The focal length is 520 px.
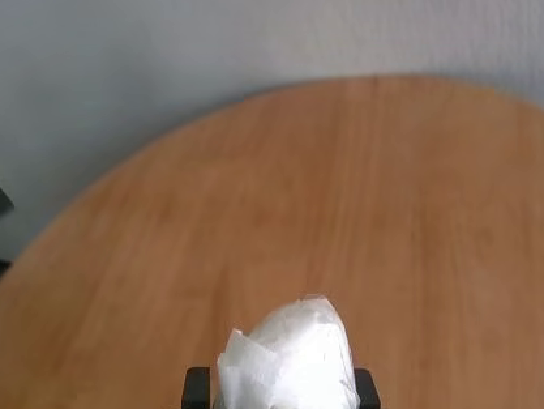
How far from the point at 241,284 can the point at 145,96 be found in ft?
1.379

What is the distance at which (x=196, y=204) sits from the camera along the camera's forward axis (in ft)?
1.641

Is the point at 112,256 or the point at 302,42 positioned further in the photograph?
the point at 302,42

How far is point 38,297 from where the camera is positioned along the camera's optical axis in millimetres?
492

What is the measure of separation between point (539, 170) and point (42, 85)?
0.747 m

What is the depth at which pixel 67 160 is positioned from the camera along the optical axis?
1009 millimetres

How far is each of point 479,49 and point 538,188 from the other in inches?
6.46

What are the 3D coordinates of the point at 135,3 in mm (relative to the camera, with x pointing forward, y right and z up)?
(609, -159, 232)

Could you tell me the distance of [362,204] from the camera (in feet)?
1.368

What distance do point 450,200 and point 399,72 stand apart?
0.186 metres

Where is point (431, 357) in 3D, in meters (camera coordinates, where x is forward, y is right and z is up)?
(0.307, 0.095, -0.092)

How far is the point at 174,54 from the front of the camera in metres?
0.643

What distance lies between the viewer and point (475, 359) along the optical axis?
0.971ft

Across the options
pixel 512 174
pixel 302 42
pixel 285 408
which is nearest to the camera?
pixel 285 408

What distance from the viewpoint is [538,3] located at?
0.424m

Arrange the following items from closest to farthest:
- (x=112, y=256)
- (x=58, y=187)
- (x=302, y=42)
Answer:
(x=112, y=256), (x=302, y=42), (x=58, y=187)

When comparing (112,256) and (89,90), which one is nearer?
(112,256)

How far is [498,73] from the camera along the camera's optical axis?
48.0 centimetres

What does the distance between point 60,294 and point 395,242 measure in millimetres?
318

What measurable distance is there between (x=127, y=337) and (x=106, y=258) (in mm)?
111

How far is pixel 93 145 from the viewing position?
2.995 ft

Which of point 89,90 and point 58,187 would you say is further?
point 58,187

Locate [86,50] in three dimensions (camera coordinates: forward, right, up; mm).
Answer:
(715, -256, 211)
